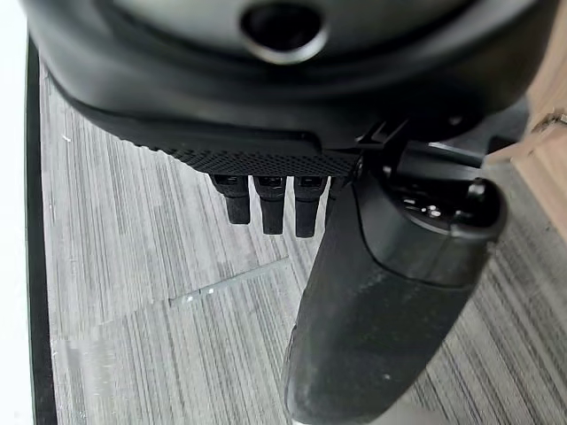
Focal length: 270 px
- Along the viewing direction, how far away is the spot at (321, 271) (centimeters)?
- Somewhere near 8.6 cm.
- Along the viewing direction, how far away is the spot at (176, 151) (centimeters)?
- Somewhere near 7.3 cm.
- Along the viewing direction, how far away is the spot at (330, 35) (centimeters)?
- Somewhere near 4.1 cm.
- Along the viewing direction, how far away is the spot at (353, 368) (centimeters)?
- Somewhere near 8.5 cm.
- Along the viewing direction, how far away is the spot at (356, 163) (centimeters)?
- Somewhere near 6.5 cm.
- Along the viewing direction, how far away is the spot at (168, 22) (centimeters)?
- Somewhere near 4.2 cm.
